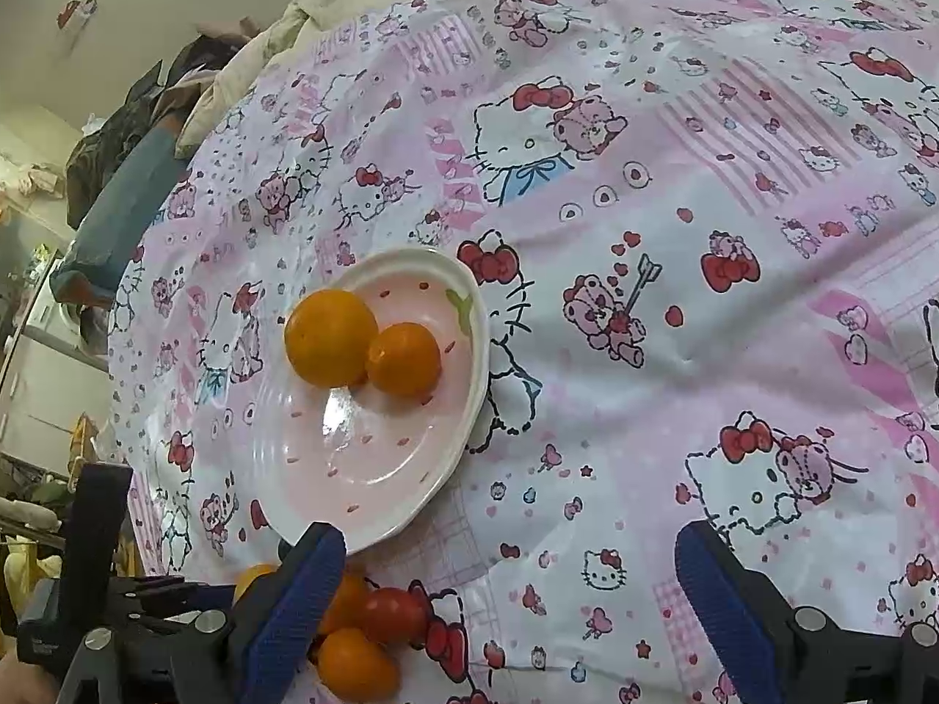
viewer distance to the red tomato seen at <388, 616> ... 19.9 centimeters
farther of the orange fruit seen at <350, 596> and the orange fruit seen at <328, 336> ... the orange fruit seen at <328, 336>
